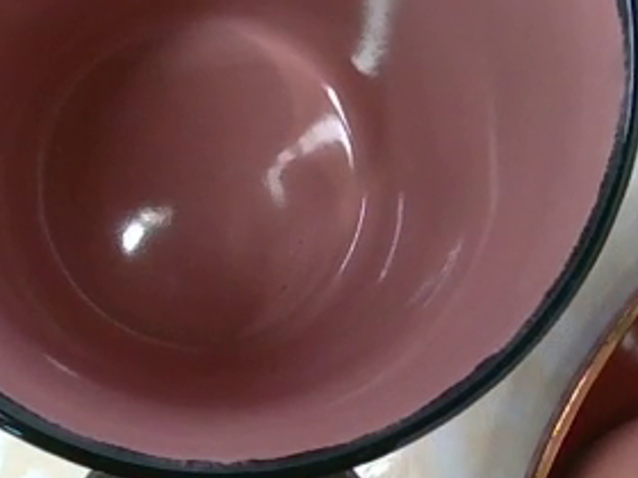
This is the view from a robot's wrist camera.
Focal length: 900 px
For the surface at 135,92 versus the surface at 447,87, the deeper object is the surface at 135,92.
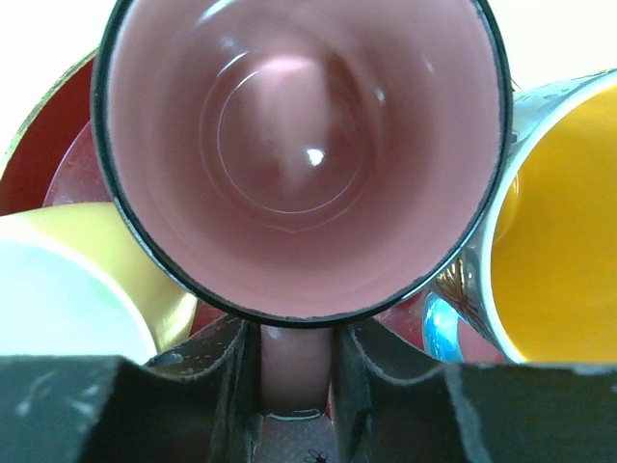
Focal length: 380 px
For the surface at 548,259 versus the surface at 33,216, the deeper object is the surface at 548,259.
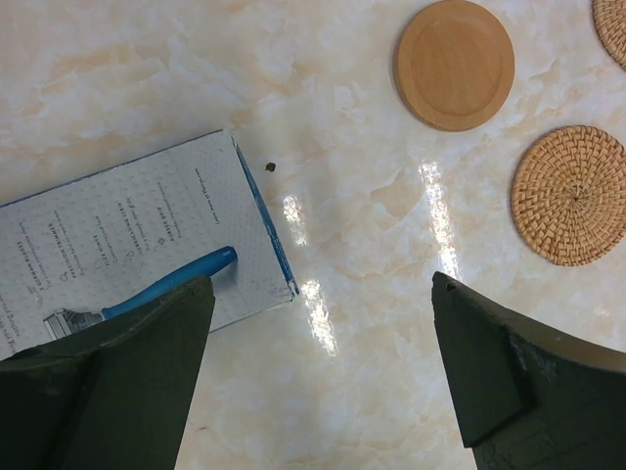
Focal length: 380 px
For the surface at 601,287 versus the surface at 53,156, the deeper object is the surface at 601,287.
